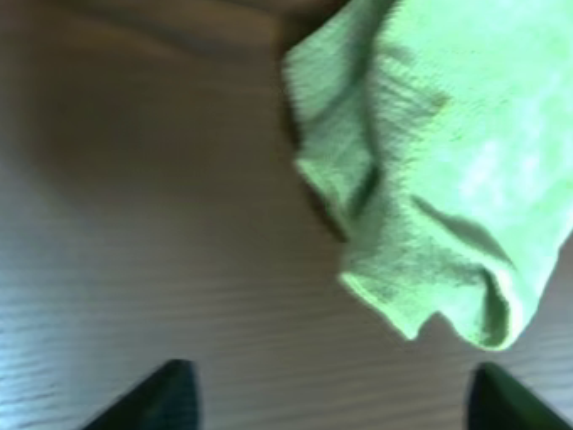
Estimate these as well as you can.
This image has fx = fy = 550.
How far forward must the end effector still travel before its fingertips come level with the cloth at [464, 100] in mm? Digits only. 114
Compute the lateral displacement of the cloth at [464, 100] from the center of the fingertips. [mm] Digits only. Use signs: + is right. +48
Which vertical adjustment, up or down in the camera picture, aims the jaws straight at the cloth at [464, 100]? up
